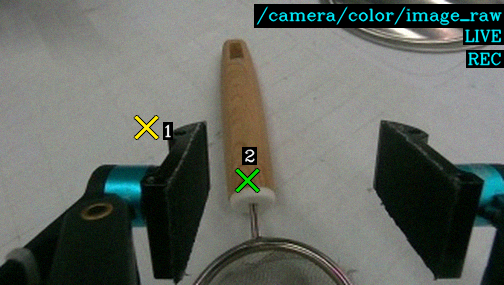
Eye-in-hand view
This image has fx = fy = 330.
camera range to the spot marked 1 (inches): 8
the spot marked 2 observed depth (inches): 6
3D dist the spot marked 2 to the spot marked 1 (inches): 3
